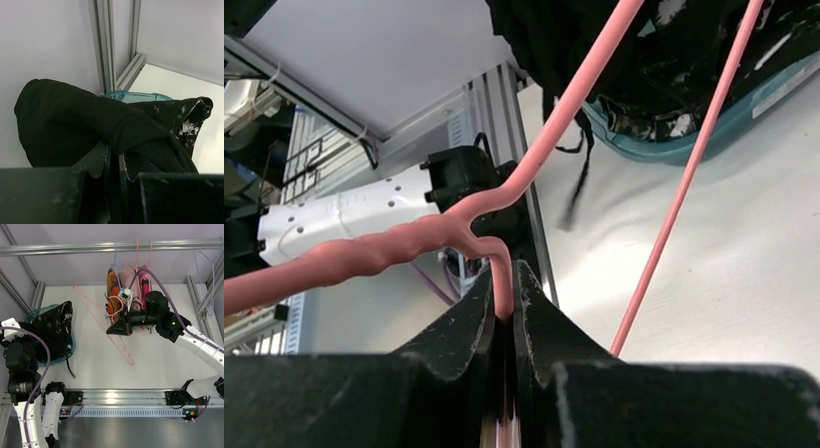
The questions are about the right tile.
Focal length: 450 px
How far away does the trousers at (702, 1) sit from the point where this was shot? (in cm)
I'd say 46 cm.
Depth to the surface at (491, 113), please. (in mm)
Maybe 708 mm.
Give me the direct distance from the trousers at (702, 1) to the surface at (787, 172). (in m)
Around 0.20 m, point to point.
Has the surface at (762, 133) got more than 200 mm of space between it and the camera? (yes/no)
yes
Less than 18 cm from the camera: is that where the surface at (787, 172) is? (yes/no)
no
